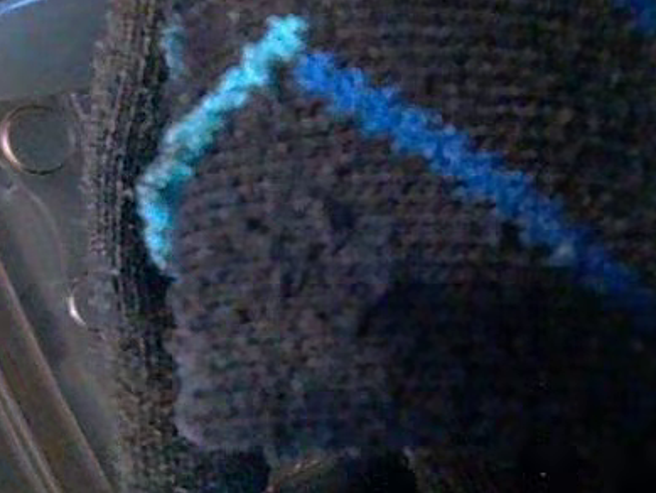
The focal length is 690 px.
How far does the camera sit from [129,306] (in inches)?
2.74

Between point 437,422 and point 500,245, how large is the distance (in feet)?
0.05

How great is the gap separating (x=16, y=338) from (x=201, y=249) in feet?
0.51

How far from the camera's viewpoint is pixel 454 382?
0.05 meters

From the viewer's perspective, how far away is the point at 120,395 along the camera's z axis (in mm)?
72

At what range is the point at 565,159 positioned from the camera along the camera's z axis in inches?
2.02

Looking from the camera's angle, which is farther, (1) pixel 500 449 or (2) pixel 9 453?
(2) pixel 9 453

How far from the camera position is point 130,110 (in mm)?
68

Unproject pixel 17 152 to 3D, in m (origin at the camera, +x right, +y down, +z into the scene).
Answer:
(-0.088, -0.027, 0.200)

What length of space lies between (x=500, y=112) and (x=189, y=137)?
27mm

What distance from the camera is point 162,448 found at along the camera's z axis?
7.4 centimetres

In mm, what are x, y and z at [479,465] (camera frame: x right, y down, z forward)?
(13, 18, 55)

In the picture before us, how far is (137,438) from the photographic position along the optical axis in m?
0.07

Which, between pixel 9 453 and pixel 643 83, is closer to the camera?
pixel 643 83

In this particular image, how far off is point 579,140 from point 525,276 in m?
0.01

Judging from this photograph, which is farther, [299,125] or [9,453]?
[9,453]

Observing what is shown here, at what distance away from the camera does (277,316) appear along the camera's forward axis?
55 mm

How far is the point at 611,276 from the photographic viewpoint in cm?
5.3

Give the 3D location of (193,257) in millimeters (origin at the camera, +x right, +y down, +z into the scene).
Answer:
(-11, 1, 59)
